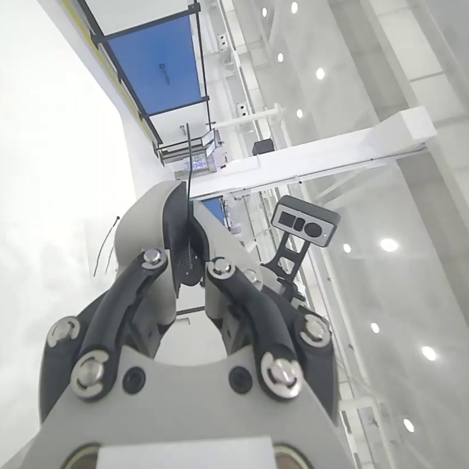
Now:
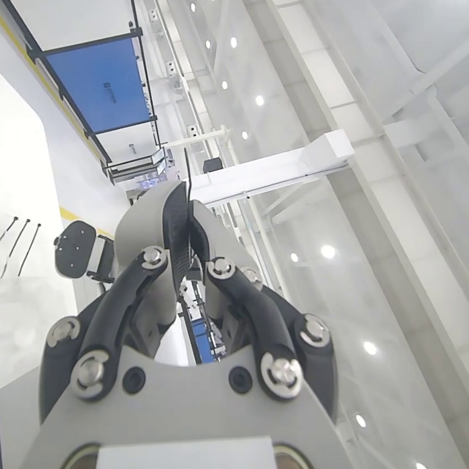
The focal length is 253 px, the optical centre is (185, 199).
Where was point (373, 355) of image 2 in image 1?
[432, 360]
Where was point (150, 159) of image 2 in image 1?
[200, 141]
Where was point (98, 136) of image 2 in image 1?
[152, 117]
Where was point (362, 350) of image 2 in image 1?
[419, 353]
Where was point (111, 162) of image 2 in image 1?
[161, 143]
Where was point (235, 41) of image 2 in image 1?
[296, 5]
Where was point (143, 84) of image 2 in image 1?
[197, 63]
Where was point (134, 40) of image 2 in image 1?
[191, 16]
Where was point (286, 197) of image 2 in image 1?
[343, 182]
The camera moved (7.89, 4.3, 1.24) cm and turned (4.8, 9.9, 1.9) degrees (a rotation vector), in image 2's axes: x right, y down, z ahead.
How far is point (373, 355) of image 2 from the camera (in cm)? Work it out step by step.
Same point in image 1: (432, 360)
Lens distortion: too large to triangulate
Depth by eye ≈ 318.2 cm
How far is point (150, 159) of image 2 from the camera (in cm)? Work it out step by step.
Same point in image 1: (200, 141)
Lens distortion: small
With the camera's turn undone = (200, 141) rotated by (-4.8, -9.9, -1.9) degrees = (155, 163)
Shift in x = 155 - 150 = 5 px, too small to triangulate
Depth by eye ≈ 421.7 cm
